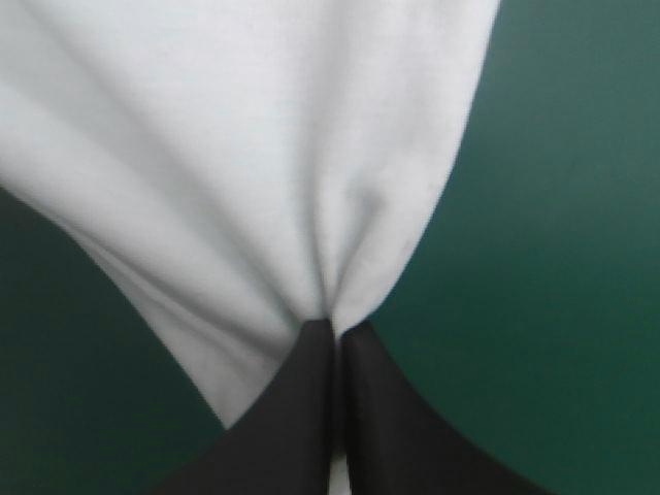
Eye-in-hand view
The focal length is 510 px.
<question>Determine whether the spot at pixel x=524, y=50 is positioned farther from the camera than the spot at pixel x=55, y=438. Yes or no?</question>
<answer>No.</answer>
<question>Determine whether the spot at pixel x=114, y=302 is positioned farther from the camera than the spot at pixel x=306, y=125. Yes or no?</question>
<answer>Yes.</answer>
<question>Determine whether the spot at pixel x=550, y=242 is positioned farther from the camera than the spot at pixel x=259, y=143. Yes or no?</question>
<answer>Yes.</answer>
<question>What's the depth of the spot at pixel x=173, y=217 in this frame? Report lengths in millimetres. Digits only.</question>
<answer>137</answer>
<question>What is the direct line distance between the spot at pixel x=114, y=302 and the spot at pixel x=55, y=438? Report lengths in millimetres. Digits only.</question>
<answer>66</answer>
